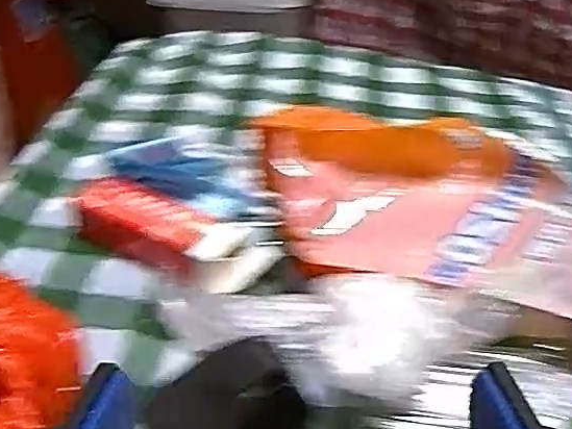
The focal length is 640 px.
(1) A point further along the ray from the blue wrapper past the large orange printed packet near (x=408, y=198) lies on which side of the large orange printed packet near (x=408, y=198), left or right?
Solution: Right
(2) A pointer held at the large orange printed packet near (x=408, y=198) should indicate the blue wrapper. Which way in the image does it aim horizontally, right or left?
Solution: Left
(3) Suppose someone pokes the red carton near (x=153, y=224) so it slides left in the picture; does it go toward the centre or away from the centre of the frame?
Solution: Away from the centre
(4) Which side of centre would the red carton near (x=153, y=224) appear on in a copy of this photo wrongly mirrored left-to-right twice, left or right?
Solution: Left
